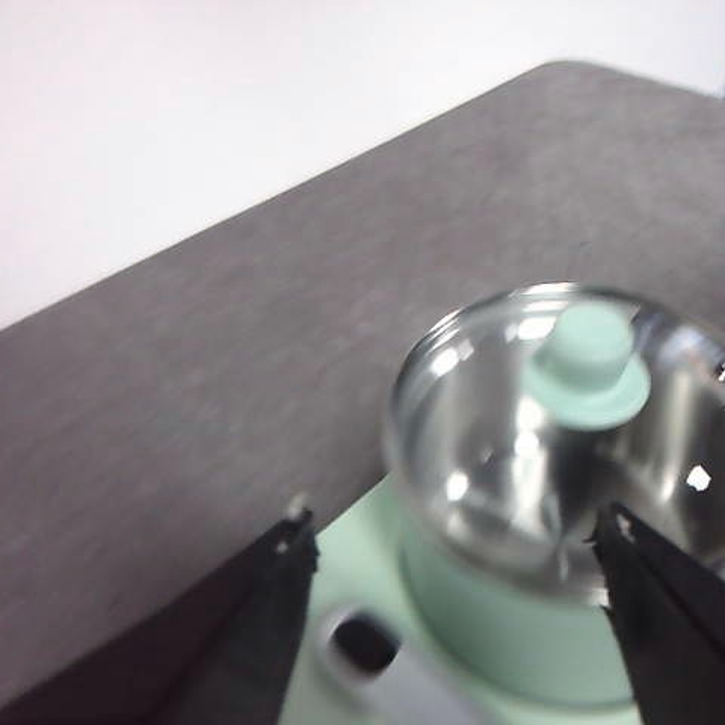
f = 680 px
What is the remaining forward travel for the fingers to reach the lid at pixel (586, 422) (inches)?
Approximately 5in
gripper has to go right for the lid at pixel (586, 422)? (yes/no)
Yes
